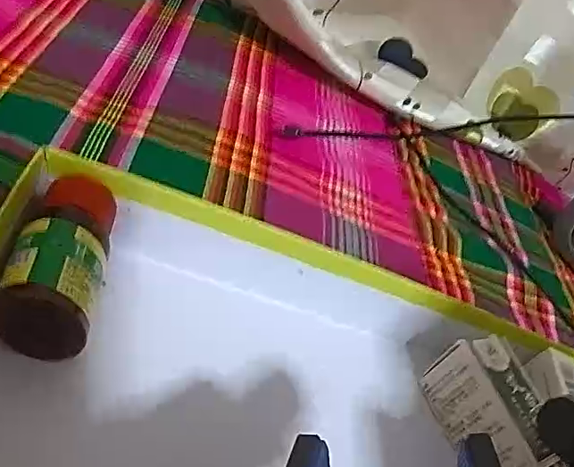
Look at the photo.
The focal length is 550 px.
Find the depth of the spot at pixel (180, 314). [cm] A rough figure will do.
19 centimeters
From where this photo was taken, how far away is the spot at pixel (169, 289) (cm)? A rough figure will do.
20 centimeters
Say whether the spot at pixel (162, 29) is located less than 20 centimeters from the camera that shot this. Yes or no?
No
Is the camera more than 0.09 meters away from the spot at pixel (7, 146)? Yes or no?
Yes
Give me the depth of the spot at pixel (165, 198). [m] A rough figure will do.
0.19 meters
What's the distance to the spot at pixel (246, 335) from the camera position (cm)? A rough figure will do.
20 centimeters
